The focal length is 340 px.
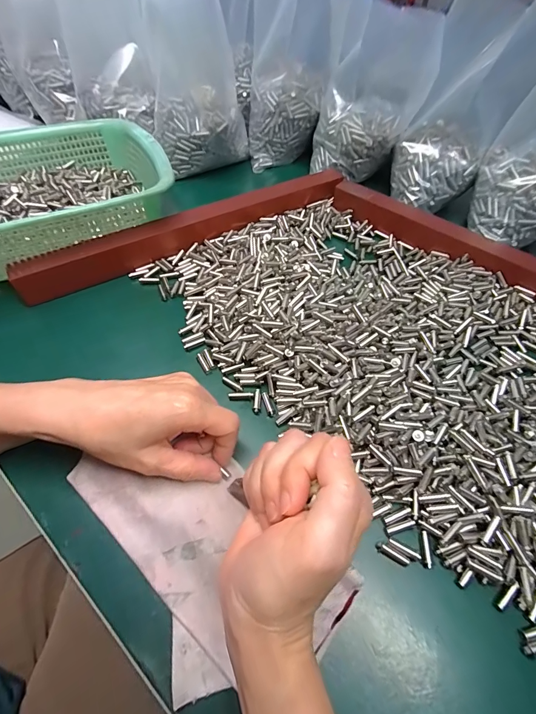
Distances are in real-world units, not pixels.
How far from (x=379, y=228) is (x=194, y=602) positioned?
415 mm

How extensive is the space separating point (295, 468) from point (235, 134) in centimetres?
48.2

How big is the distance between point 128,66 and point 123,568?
595 mm

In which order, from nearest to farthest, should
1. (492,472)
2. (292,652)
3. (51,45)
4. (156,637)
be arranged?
1. (292,652)
2. (156,637)
3. (492,472)
4. (51,45)

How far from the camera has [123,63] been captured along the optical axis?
0.441m

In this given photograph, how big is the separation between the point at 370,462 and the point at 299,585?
0.436 ft

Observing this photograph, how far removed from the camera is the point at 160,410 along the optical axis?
0.719 ft

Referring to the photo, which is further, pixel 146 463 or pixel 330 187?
pixel 330 187

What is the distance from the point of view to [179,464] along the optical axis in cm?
23.9

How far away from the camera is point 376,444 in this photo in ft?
0.867

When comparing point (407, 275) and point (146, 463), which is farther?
point (407, 275)

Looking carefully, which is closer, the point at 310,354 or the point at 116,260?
the point at 310,354

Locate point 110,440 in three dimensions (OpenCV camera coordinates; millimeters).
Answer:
(-97, 50, 219)

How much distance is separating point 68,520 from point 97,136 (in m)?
0.461

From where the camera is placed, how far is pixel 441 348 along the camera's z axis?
316mm

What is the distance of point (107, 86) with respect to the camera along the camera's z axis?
0.462 meters

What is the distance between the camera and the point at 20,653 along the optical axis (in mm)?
333

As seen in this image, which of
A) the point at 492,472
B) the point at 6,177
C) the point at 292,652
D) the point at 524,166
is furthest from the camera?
the point at 6,177

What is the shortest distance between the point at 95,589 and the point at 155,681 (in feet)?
0.202

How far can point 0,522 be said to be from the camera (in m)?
0.594

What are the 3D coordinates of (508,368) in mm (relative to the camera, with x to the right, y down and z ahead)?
(219, 9, 302)

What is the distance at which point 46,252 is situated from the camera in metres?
0.341

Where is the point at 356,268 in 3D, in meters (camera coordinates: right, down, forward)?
(0.103, -0.104, 0.380)
